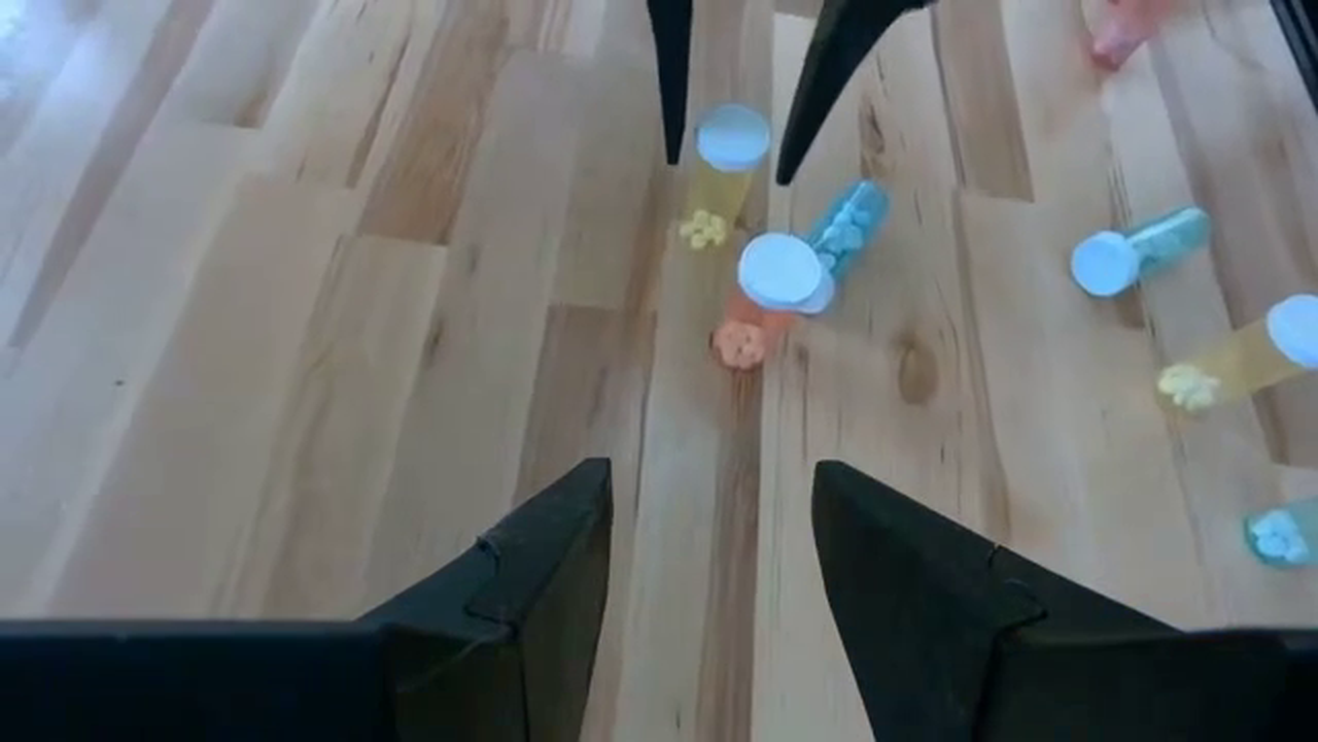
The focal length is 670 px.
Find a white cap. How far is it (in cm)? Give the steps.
Pixel: (734, 126)
Endpoints: (697, 138), (769, 138)
Span in pixels = 769 - 697 = 72 px
Actual span ~ 2.5 cm
Depth = focal length * actual span / span in pixels = 670 * 2.5 / 72 = 23.3 cm
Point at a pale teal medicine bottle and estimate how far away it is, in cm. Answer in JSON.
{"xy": [1119, 258], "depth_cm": 28.6}
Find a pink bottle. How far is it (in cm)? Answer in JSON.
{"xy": [1115, 50], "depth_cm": 36.4}
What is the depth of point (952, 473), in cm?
26.1
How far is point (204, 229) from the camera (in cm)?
26.2
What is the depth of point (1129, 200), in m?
0.331
